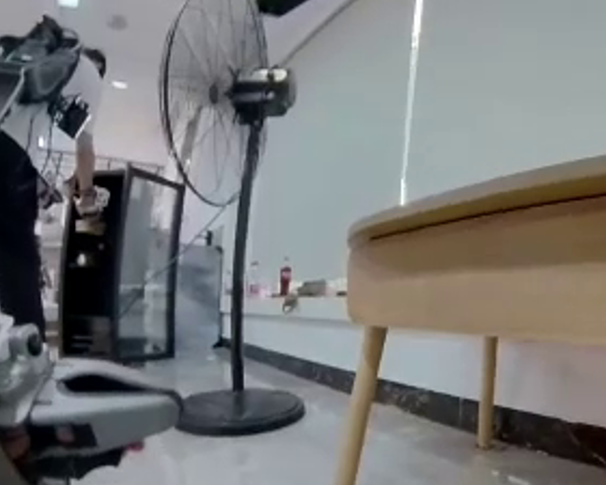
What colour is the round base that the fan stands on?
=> Black
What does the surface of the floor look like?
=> The floor is pale grey and shiny, with soft reflections on it.
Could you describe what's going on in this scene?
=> This is an indoor room seen from a low angle, with a tall pedestal fan standing near the middle and a wooden table on the right. On the left, a person wearing some gear on their back is reaching toward a dark cabinet with an open glass door. A few bottles and other small items sit on a ledge along the wall in the background.
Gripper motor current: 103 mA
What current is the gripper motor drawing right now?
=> The gripper motor is drawing 103 mA.
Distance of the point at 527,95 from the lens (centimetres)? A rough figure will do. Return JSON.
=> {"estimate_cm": 98}
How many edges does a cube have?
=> Twelve edges
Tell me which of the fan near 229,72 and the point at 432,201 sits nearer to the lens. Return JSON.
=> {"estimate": "point at 432,201"}
